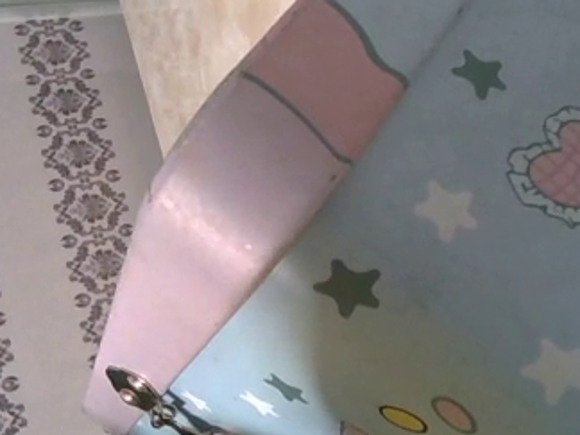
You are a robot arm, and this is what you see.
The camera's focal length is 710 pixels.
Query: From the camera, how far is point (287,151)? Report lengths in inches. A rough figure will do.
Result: Maybe 3 in.
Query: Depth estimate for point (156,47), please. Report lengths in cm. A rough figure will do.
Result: The camera is 62 cm from point (156,47).
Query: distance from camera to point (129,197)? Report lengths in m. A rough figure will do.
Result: 0.71 m from the camera.
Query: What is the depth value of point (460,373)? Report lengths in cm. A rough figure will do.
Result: Depth: 8 cm.
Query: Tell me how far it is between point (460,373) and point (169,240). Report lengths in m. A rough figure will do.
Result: The distance is about 0.03 m.
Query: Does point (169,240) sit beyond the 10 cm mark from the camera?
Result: No
